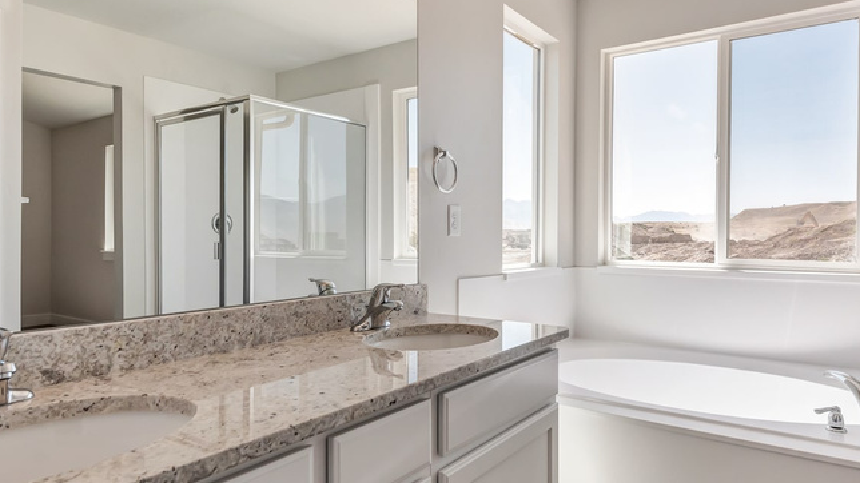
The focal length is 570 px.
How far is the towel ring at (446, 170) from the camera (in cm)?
208.9
